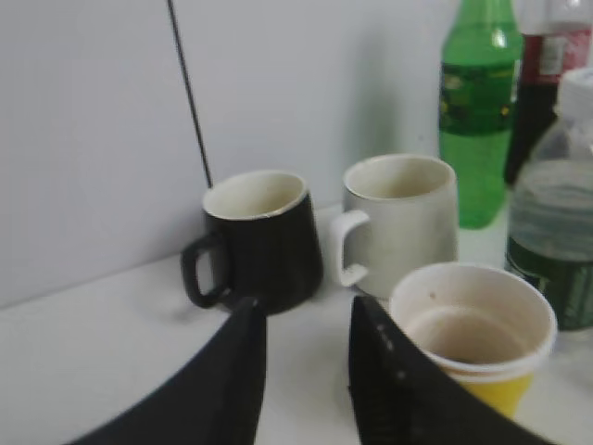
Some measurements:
I want to know how far the cup at [474, 335] is from the camera. Measure in mm.
Answer:
233 millimeters
Is pixel [510, 365] at less than 100 millimeters from the camera? Answer yes or no.
Answer:
No
depth from camera for pixel [203, 369]
Measure in mm.
Answer:
79 millimeters
